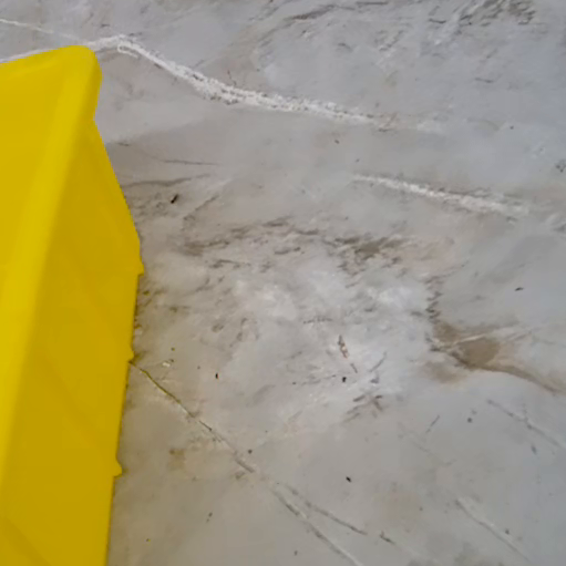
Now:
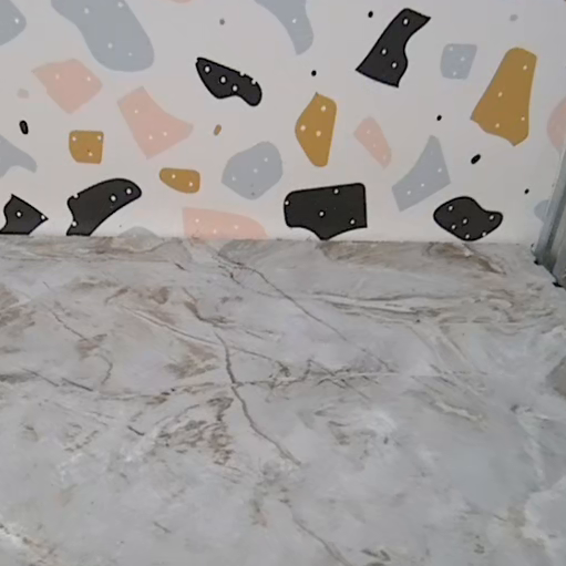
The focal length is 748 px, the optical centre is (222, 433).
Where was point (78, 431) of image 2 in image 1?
[385, 35]
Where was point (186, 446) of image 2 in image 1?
[489, 19]
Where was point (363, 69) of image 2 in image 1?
out of view
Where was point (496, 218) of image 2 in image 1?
out of view
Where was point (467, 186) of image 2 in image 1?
out of view
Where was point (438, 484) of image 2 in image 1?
out of view
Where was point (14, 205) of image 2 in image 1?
out of view
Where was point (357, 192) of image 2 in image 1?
out of view
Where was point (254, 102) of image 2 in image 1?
out of view
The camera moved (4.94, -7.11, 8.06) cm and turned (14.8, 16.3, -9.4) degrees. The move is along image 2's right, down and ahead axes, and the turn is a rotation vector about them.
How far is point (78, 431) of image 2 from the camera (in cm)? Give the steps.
Match in image 1: (385, 35)
Lens distortion: small, but non-square pixels can throw off triangulation
Depth ≈ 30.9 cm
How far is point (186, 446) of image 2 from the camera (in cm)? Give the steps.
Match in image 1: (489, 19)
Lens distortion: small, but non-square pixels can throw off triangulation
Depth ≈ 30.7 cm
